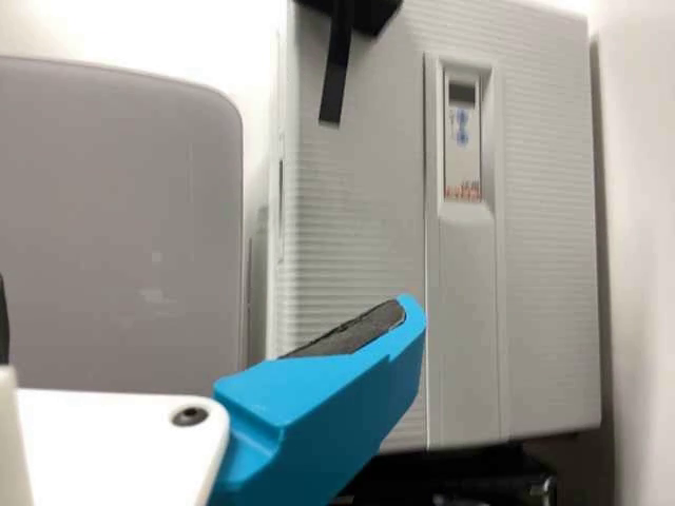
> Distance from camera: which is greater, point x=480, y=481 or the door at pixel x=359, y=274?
point x=480, y=481
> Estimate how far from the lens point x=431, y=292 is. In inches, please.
15.1 in
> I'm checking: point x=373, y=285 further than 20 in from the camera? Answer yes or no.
no
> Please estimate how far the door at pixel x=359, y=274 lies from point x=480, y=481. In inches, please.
9.3 in
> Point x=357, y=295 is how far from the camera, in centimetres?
36.4 cm
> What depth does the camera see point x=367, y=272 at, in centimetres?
36.8 cm
